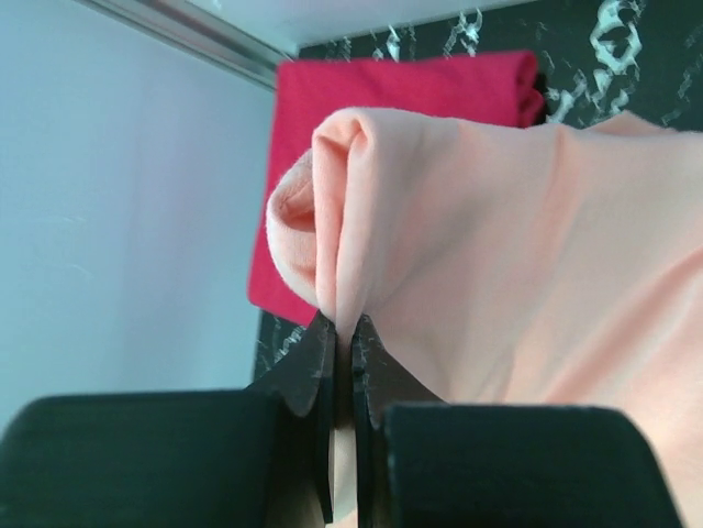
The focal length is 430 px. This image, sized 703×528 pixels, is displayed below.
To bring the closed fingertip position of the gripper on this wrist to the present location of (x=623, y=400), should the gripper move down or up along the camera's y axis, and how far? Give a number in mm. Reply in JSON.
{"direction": "down", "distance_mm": 40}

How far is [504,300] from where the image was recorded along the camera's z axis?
175mm

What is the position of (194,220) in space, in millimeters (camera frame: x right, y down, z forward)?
(-152, -46, 411)

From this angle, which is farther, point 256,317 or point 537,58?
point 256,317

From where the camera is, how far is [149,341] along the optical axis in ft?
1.30

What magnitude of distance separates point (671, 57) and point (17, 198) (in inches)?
16.80

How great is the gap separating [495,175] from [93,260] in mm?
328

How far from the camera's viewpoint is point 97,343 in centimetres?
36.2

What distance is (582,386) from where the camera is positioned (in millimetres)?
188

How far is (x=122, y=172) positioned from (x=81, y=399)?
37.3 centimetres

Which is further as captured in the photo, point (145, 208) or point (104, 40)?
point (145, 208)

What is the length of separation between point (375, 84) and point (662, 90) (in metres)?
0.19

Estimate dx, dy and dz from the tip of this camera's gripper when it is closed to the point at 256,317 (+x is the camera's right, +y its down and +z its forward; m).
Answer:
(-0.099, 0.032, 0.298)

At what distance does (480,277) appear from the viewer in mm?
167

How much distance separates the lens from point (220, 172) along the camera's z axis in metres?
0.42

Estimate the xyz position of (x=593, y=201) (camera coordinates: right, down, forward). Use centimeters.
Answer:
(10.3, -2.8, 18.2)

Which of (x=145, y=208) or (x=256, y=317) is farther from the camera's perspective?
(x=256, y=317)

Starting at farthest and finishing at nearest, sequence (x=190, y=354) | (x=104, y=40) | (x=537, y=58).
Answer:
(x=190, y=354), (x=104, y=40), (x=537, y=58)

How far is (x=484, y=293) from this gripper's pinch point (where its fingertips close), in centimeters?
5.9

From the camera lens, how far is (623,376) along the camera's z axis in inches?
7.42

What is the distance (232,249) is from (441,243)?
336 millimetres

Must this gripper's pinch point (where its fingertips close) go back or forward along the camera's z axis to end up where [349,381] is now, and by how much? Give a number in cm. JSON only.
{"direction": "back", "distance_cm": 5.0}

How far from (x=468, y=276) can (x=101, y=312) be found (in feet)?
1.07

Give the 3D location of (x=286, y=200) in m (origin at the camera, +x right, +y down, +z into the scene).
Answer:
(-0.021, -0.021, 0.133)

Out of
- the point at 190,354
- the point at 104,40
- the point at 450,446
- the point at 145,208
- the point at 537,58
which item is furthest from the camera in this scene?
the point at 190,354

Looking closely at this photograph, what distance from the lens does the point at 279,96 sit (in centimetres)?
38.2

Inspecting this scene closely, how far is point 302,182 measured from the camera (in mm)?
132
